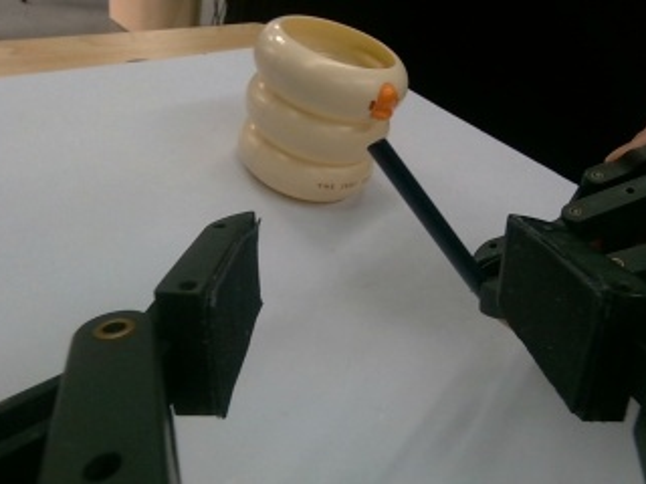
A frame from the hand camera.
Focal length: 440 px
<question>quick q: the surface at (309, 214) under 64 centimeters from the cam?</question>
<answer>Yes</answer>
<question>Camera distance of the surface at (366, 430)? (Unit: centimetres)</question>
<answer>20</answer>
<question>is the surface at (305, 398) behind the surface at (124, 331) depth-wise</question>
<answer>Yes</answer>
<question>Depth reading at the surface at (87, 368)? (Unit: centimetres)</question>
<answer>6</answer>
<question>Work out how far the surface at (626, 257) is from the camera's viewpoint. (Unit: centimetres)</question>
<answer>17</answer>
